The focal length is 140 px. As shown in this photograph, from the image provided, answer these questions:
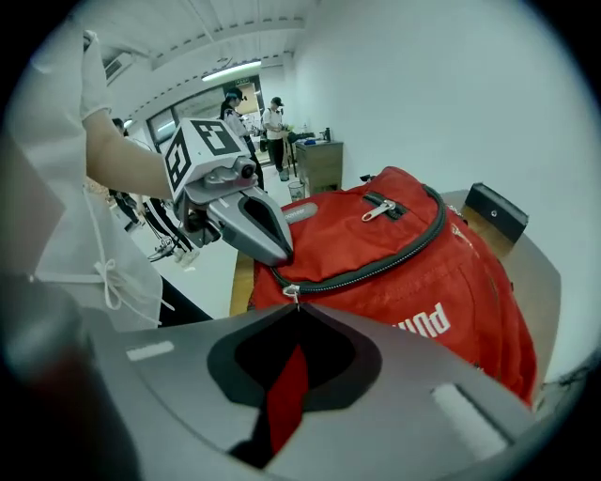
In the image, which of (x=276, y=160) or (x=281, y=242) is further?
(x=276, y=160)

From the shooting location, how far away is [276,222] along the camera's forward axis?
17.1 cm

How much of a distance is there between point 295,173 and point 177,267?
8.079 feet

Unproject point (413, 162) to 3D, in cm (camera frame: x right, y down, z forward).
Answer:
(68.8, -46.7, 68.4)

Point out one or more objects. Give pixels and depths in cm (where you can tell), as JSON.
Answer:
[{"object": "zipper slider", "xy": [289, 291], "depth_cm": 13.3}, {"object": "main zipper", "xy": [376, 268]}]

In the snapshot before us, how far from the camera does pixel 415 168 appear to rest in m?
0.688

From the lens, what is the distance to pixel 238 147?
0.151 metres

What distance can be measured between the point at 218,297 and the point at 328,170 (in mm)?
1796

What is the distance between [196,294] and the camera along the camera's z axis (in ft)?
3.719

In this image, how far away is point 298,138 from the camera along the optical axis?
6.798 feet

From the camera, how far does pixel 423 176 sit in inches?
25.72

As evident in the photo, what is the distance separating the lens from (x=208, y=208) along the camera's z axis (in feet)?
0.413

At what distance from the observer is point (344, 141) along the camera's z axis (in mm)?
1379

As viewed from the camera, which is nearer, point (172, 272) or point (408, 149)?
point (408, 149)

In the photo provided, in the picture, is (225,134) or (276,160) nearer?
(225,134)

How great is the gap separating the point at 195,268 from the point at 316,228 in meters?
1.725

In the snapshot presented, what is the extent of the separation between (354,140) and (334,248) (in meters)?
1.507

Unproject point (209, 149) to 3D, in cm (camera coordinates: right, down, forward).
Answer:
(-9.6, -9.2, 11.9)
